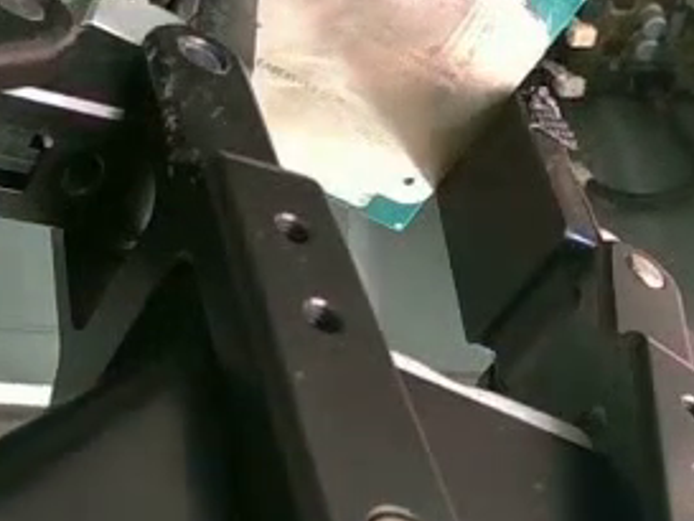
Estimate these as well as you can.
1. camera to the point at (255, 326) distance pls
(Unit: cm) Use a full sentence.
Along the camera's viewing axis, the point at (255, 326) is 8 centimeters out.
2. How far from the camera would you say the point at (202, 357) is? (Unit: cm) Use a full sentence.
From the lens, the point at (202, 357) is about 8 centimeters away.
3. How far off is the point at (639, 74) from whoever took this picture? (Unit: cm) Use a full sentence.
The point at (639, 74) appears at a camera distance of 35 centimeters.
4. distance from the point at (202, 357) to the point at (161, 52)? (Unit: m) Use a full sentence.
The vector from the point at (202, 357) to the point at (161, 52) has a length of 0.04 meters.
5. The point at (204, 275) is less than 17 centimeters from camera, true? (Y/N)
Y.
